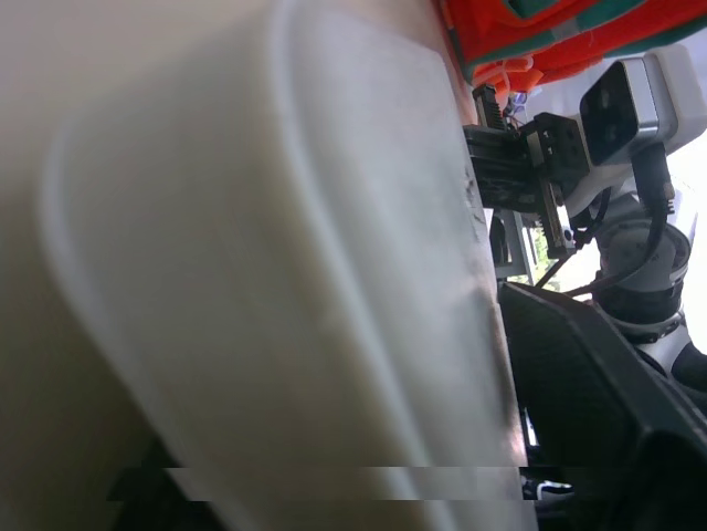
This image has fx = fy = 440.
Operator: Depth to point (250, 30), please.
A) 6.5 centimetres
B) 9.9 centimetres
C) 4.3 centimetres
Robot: A)
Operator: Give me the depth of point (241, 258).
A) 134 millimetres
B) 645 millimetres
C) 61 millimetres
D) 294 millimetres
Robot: C)
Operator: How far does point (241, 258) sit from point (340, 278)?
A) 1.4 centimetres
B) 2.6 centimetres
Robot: A)
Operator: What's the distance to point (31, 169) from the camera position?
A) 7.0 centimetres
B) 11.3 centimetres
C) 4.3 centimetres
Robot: A)
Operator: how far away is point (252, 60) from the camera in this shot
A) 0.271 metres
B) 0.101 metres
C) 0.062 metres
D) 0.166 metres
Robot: C)
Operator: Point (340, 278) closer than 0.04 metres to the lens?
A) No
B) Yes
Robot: A)
